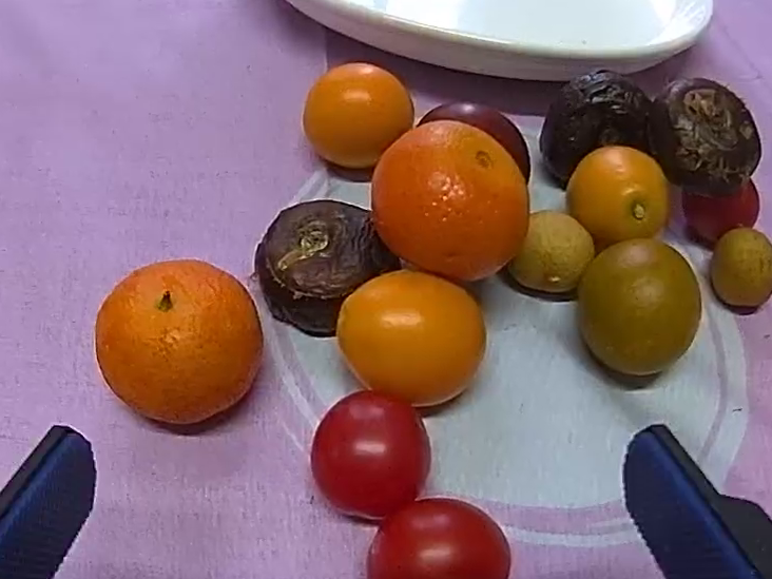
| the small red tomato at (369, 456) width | 3 cm. |
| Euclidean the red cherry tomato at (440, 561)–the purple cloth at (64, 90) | 24 cm. |
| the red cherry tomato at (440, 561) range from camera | 12 cm. |
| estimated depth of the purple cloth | 26 cm. |
